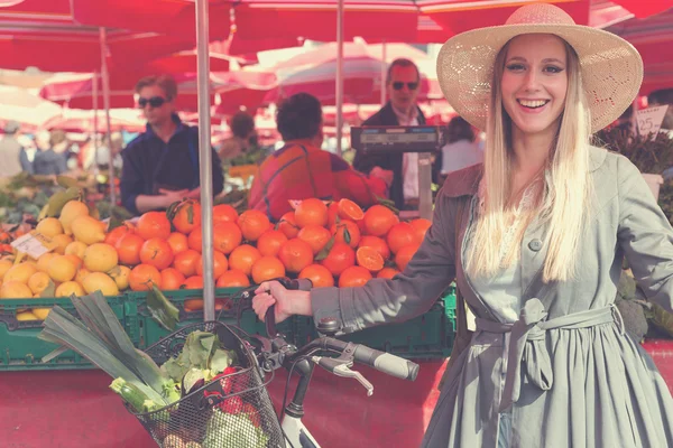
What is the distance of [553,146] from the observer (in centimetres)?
205

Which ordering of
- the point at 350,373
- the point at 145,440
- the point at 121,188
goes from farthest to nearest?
1. the point at 121,188
2. the point at 145,440
3. the point at 350,373

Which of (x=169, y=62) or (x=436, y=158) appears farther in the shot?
(x=169, y=62)

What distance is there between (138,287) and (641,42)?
5102mm

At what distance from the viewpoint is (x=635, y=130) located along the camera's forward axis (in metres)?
3.95

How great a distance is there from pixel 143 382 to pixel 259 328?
2.33 feet

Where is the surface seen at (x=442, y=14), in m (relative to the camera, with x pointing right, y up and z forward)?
(0.69, 1.37, 4.92)

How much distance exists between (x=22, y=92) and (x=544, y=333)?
1969 centimetres

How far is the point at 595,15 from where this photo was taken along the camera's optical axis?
5.20m

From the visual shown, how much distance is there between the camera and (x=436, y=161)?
24.0ft

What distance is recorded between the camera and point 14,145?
10141 millimetres

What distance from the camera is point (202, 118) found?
2516mm

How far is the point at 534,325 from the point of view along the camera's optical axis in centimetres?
189

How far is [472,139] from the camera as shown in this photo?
7555mm

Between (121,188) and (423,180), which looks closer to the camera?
(423,180)

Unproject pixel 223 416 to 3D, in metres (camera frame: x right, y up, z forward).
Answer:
(-0.26, -0.45, 1.75)

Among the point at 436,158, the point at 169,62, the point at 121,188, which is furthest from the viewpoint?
the point at 169,62

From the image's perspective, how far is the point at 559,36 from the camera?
2045 millimetres

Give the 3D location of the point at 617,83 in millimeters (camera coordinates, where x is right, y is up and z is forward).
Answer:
(807, 404, 2170)

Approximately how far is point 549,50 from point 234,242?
1485 millimetres

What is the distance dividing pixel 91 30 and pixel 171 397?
5610 millimetres

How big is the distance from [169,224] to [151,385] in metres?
1.14

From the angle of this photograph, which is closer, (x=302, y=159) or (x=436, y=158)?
(x=302, y=159)
